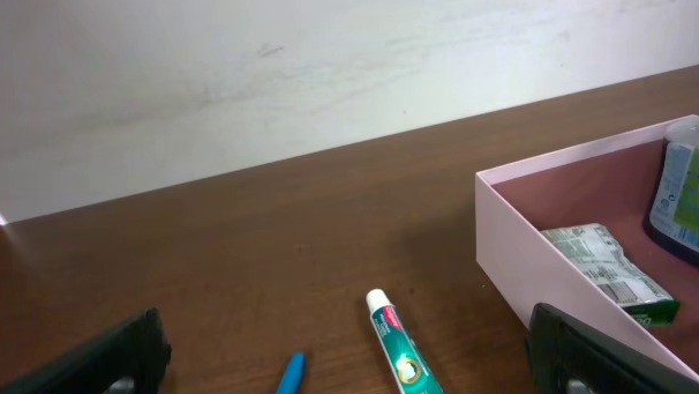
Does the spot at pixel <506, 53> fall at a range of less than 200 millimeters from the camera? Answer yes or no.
No.
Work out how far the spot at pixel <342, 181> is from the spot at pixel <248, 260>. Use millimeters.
173
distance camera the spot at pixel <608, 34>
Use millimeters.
573
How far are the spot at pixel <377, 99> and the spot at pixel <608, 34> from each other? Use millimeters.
372
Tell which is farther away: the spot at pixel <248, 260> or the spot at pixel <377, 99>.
spot at pixel <377, 99>
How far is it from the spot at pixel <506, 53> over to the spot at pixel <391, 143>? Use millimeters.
223
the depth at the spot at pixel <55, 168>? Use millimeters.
581
